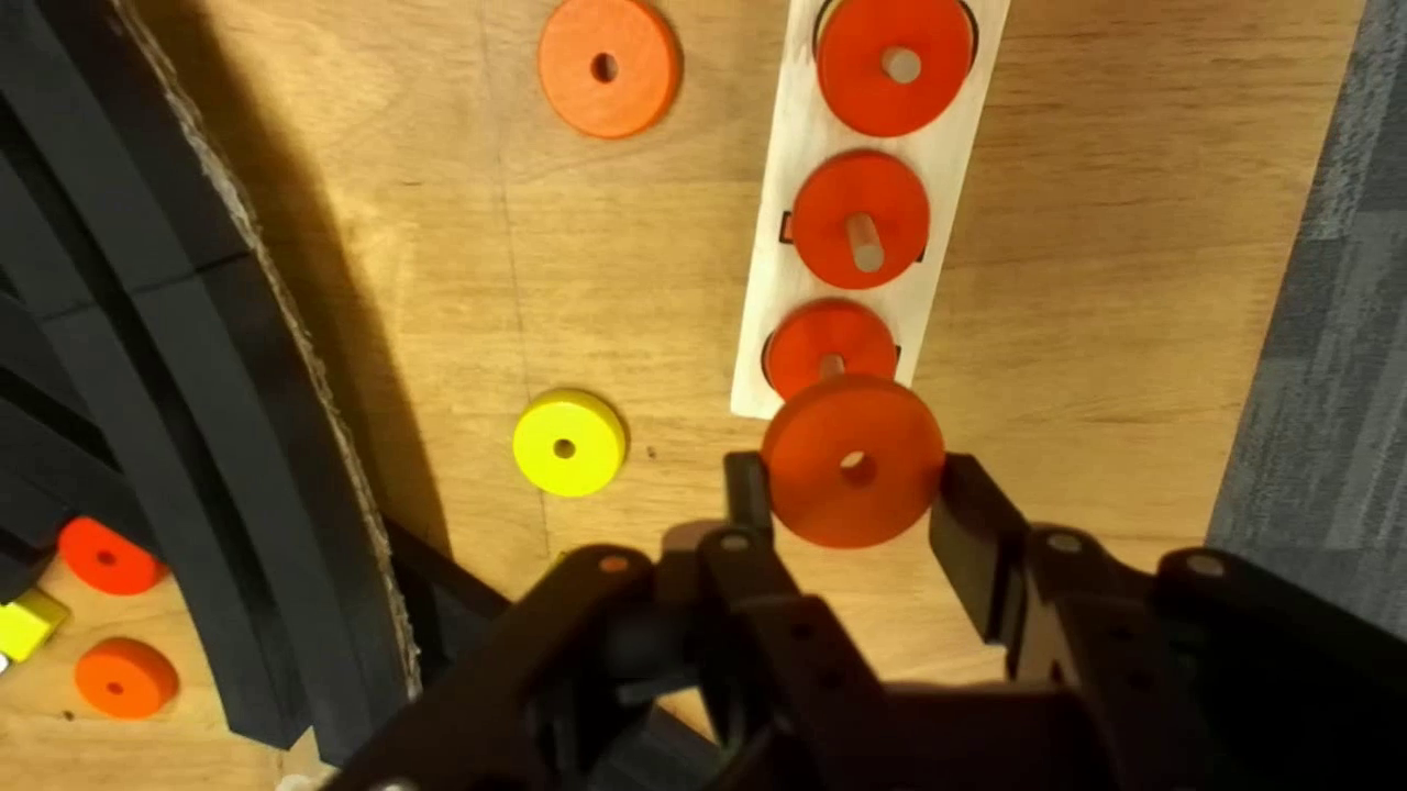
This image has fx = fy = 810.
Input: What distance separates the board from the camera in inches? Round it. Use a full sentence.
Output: The distance from the camera to the board is 10 inches.
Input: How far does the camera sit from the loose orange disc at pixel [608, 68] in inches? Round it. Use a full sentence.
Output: In camera coordinates, the loose orange disc at pixel [608, 68] has a depth of 9 inches.
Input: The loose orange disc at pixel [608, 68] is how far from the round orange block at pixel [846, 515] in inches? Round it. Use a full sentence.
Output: In the real scene, the round orange block and the loose orange disc at pixel [608, 68] are separated by 6 inches, point to point.
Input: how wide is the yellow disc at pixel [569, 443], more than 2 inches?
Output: Nope.
